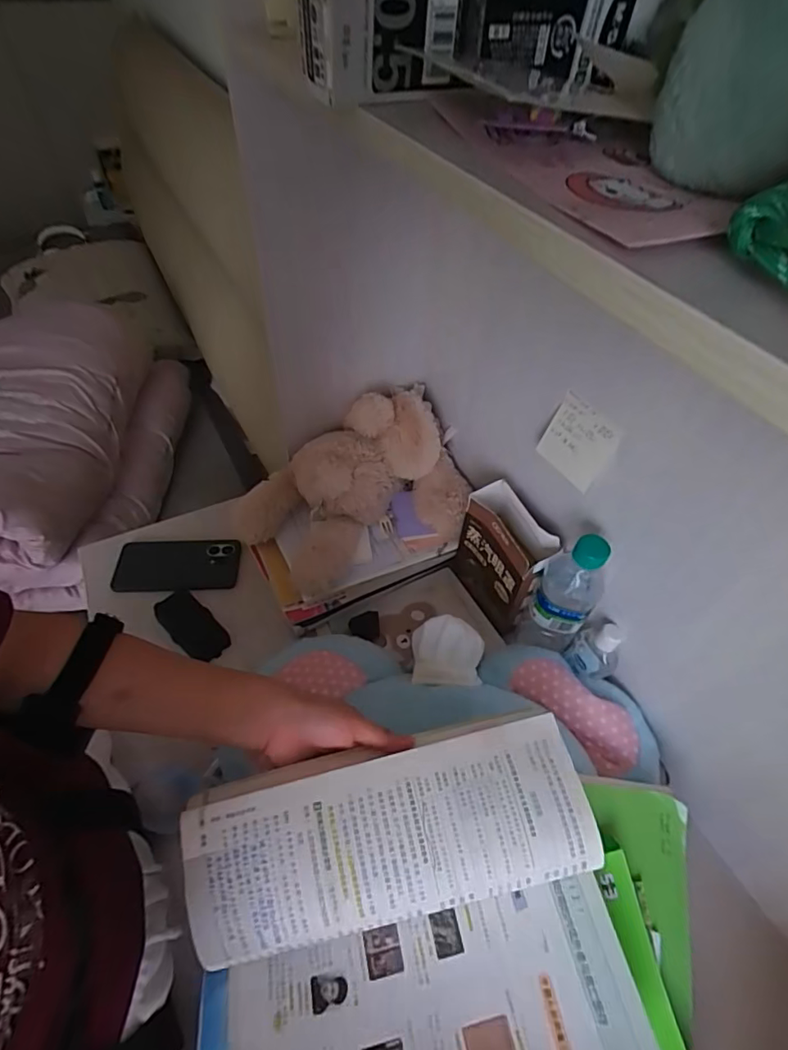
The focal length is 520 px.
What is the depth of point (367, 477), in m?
0.615
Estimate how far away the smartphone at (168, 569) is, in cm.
72.4
